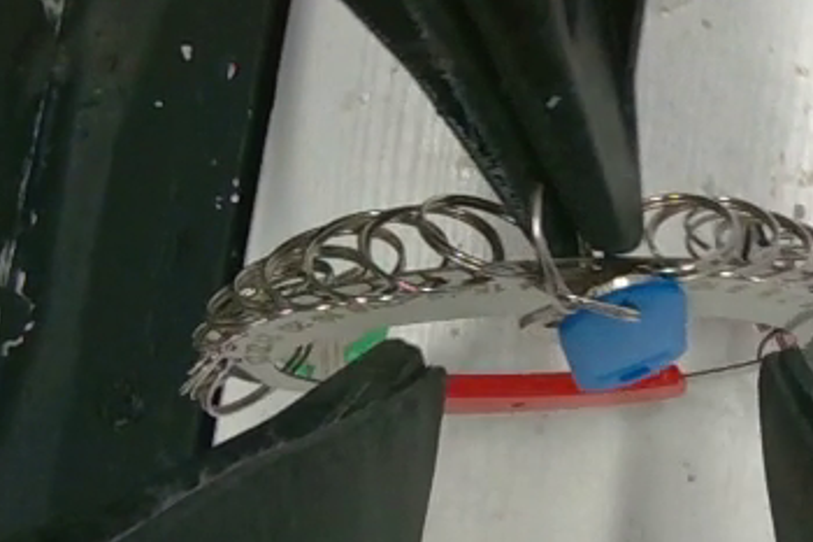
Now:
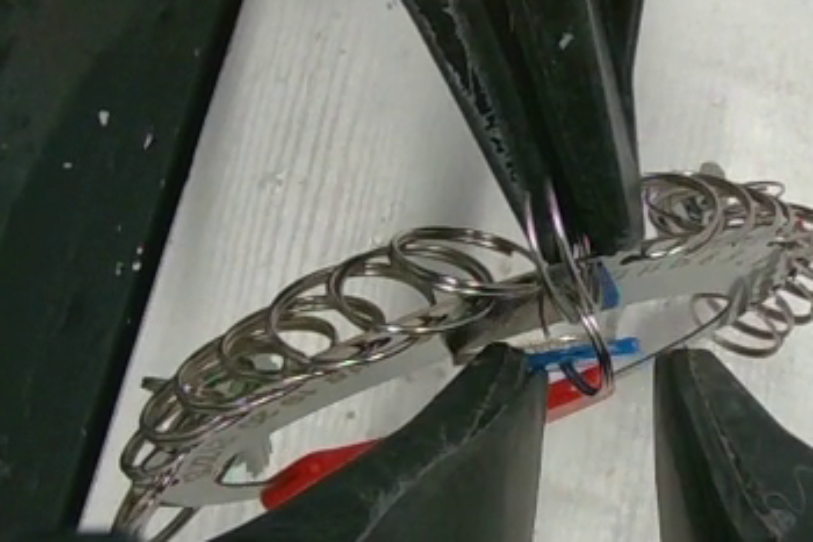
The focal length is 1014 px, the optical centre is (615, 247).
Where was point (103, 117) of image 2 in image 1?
[186, 51]
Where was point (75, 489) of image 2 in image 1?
[204, 417]
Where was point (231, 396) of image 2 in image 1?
moved
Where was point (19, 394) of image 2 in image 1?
[142, 332]
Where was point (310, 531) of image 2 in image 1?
on the gripper
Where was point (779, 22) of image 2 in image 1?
out of view
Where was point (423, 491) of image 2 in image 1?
on the gripper
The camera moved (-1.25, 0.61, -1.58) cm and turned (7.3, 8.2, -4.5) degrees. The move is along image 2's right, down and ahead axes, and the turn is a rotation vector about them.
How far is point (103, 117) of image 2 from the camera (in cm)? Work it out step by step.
Same point in image 1: (186, 51)
Lens distortion: small
Corrected for the turn = (186, 51) rotated by (-7.3, -8.2, 4.5) degrees = (26, 133)
Parallax in x = 26 − 103 = -77 px
Pixels from centre = 26 − 615 = -589 px
Depth = (focal length × move right − pixels from centre × move ahead) ÷ parallax = (1014 × (-1.25) − (-589) × (-1.58)) ÷ (-77) = (-1267.5 − 930.62) ÷ (-77) = -2198.12 ÷ (-77) = 28.5 cm
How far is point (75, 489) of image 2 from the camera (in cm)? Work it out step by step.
Same point in image 1: (204, 417)
Lens distortion: small
Corrected for the turn = (204, 417) rotated by (-7.3, -8.2, 4.5) degrees = (-12, 529)
Parallax in x = -12 − 75 = -87 px
Pixels from centre = -12 − 615 = -627 px
Depth = (focal length × move right − pixels from centre × move ahead) ÷ parallax = (1014 × (-1.25) − (-627) × (-1.58)) ÷ (-87) = (-1267.5 − 990.66) ÷ (-87) = -2258.16 ÷ (-87) = 26.0 cm
